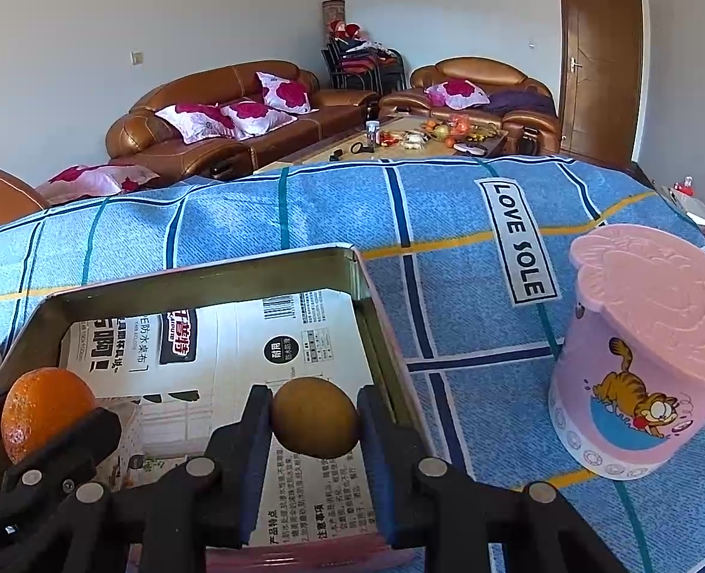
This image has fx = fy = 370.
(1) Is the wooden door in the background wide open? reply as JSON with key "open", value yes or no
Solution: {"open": "no"}
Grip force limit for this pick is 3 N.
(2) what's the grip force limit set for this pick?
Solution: The grip force limit is 3 N.
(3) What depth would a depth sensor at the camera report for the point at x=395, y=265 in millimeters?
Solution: 229mm
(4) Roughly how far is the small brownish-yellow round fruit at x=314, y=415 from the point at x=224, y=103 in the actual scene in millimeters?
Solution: 2713mm
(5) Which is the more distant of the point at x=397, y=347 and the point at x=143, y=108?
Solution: the point at x=143, y=108
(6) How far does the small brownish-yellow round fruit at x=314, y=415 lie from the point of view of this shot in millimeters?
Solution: 104mm
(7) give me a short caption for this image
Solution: Gripper holding a fruit over a tin
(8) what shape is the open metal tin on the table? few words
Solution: Rectangular, rounded corners
